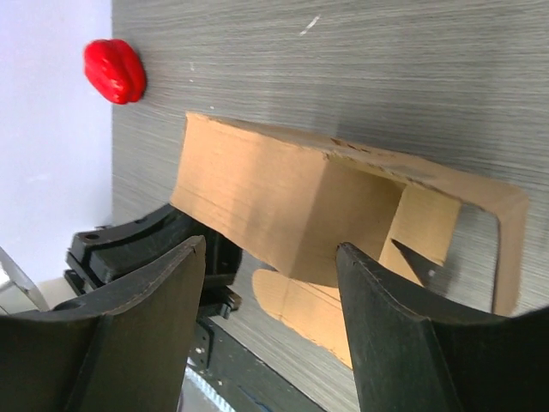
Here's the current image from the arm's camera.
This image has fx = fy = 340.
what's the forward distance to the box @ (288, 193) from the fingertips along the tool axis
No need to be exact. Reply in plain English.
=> Close to 0.02 m.
